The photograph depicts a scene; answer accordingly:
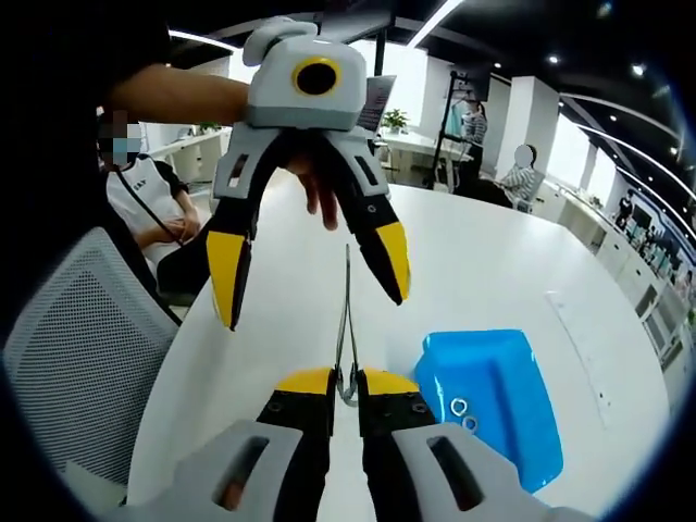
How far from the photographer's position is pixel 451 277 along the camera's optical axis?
0.332 metres

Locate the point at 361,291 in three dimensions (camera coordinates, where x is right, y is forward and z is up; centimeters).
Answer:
(1.6, 29.4, -3.4)

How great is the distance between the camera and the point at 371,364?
0.213 meters

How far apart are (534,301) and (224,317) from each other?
0.432 meters

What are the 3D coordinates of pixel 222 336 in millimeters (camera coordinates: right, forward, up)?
(-138, 215, -77)

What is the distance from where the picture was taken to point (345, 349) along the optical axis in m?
0.225

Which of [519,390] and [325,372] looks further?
[519,390]

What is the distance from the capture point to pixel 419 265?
348mm

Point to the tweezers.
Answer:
(346, 305)

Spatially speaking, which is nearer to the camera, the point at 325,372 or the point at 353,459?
the point at 325,372

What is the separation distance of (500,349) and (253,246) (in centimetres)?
37.6

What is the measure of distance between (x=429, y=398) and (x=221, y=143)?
11.243ft

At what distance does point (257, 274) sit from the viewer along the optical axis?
0.984 ft

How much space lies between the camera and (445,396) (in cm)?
18.3

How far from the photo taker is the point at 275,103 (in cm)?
10.8

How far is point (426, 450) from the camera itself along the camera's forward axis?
0.044 meters

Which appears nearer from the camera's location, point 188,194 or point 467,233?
point 467,233

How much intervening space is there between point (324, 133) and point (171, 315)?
0.889ft
